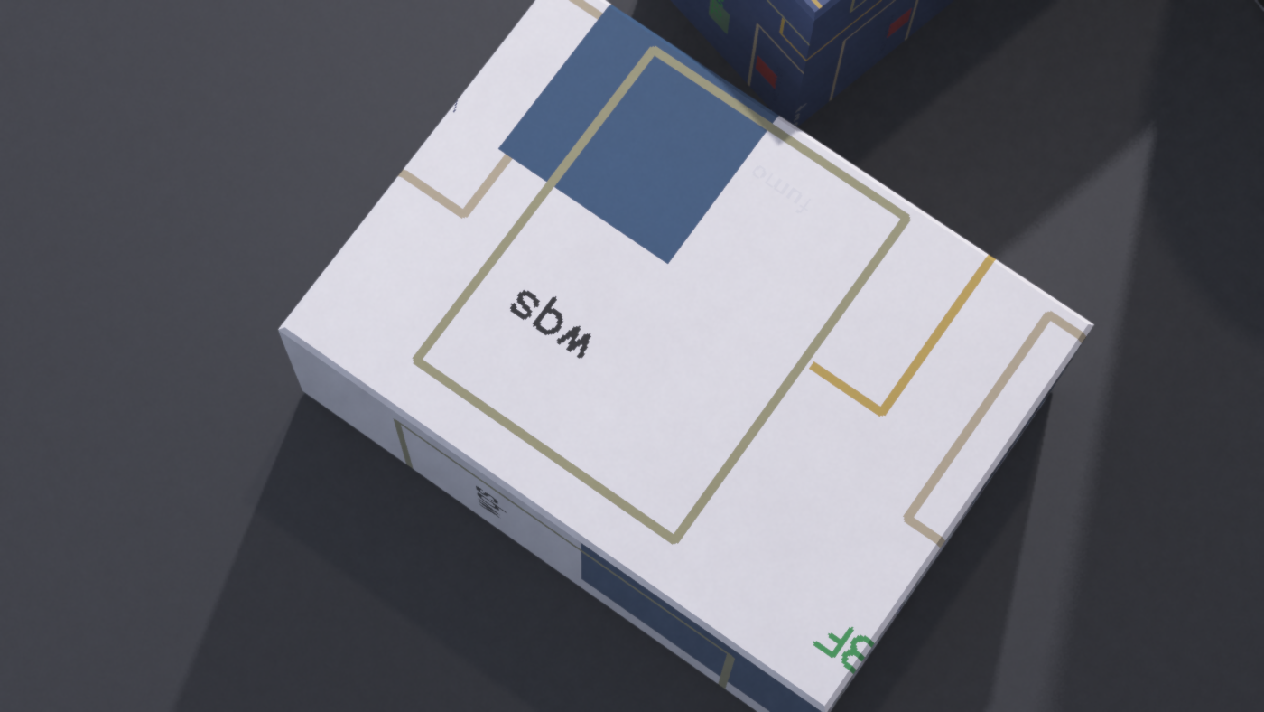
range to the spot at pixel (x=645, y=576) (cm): 39.2
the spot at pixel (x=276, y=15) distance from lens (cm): 45.6
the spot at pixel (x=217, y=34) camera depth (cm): 45.5
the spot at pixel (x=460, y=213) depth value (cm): 40.7
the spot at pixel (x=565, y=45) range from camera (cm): 41.5
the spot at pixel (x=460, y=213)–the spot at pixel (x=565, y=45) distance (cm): 3.2
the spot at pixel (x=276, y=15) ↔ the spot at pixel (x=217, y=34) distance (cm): 1.1
